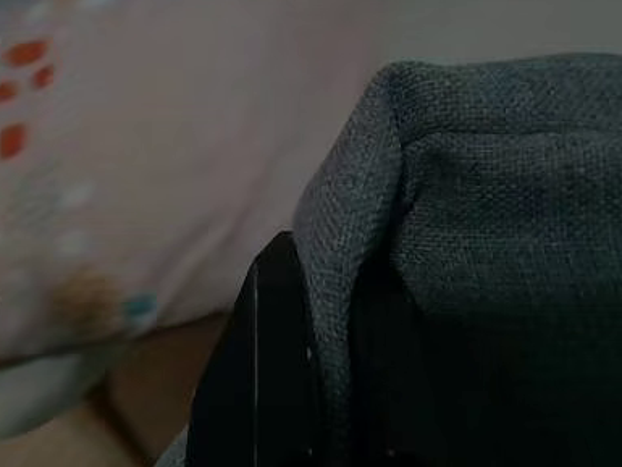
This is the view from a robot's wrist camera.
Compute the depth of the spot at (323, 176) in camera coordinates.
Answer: 8.9 centimetres
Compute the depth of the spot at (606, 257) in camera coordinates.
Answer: 9.0 centimetres
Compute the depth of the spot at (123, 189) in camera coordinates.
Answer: 45.0 centimetres
